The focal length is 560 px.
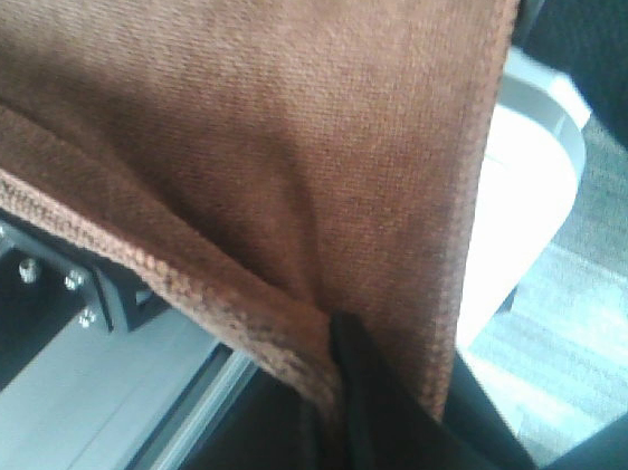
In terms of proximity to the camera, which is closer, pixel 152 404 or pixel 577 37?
pixel 577 37

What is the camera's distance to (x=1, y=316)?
0.844 feet

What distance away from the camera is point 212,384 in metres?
0.386

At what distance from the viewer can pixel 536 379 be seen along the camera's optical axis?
1.484 meters

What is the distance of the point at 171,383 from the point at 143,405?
2.1 cm

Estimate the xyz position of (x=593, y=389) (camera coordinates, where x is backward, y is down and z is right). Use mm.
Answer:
(-1417, 386, 702)

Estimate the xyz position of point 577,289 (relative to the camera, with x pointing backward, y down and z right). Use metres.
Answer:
(-1.230, 0.120, 0.577)

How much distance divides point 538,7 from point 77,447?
0.325m

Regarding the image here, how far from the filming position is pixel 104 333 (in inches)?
11.73

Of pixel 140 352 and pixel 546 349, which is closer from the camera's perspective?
pixel 140 352

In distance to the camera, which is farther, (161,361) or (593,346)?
(593,346)

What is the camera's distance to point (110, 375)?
1.159ft

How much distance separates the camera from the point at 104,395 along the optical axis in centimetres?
34.7

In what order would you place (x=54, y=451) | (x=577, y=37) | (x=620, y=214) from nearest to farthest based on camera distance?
1. (x=577, y=37)
2. (x=54, y=451)
3. (x=620, y=214)

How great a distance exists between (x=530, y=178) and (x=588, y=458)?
0.223 metres

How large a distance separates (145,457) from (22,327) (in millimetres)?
130

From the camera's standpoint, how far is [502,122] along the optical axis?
365 mm

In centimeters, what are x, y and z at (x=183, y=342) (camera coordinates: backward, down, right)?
(-37.5, 7.1, -8.6)

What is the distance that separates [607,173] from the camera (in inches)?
39.48

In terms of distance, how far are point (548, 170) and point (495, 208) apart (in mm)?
48

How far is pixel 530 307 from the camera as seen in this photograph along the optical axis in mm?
1326

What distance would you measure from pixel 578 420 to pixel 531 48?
64.49 inches

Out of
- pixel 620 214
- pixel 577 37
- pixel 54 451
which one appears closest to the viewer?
pixel 577 37
